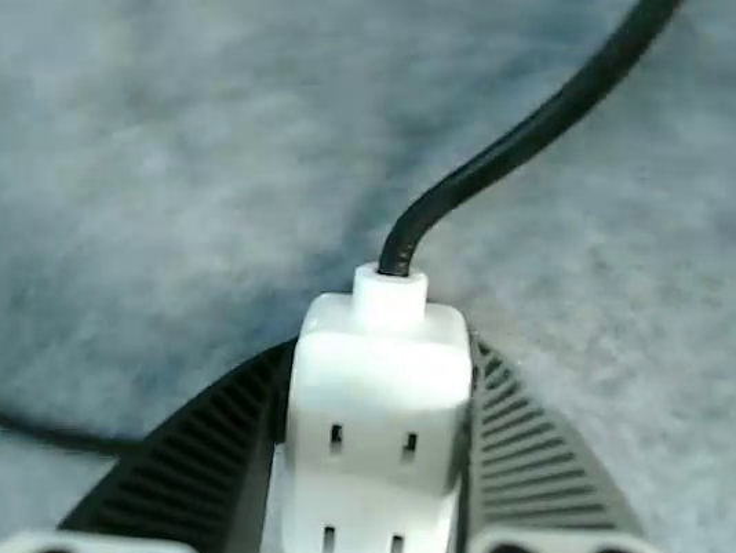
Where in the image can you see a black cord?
[549,111]

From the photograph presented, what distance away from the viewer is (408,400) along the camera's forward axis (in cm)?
11.1

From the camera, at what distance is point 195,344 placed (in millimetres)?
135

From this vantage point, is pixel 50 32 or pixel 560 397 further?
pixel 560 397

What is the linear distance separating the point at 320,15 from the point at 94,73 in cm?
4.1

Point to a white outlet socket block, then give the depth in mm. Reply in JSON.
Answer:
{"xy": [376, 429], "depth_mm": 113}

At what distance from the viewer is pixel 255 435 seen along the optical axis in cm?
10.3

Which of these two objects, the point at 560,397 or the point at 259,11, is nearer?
the point at 259,11

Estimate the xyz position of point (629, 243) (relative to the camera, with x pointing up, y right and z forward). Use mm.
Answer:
(7, 53, 129)

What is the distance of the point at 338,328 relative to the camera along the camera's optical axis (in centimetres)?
11.2

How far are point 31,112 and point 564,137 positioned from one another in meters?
0.10

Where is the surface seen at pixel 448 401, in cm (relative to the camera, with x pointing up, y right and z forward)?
(-2.2, 1.4, 11.1)

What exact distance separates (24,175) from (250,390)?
6.0cm

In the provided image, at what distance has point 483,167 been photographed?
4.09 inches

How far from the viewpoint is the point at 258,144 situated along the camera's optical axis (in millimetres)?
116

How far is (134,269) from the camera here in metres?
0.13

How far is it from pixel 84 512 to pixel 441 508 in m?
0.06

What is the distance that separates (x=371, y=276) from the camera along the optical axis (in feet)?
0.37
